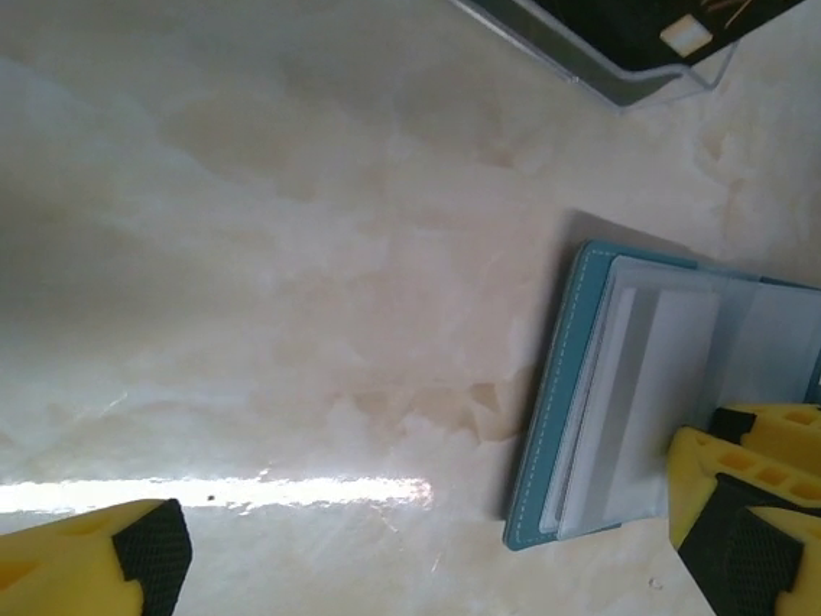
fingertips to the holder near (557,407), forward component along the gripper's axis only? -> 0.080 m.
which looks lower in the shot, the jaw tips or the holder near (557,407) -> The jaw tips.
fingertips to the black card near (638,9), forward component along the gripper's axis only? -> 0.085 m.
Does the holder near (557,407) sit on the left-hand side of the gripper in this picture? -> Nope.
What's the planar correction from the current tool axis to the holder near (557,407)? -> 0.031 m to the right and 0.030 m down.
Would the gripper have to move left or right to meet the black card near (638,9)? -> Right.
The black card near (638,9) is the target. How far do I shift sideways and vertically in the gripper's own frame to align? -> 0.043 m to the right and 0.080 m up.
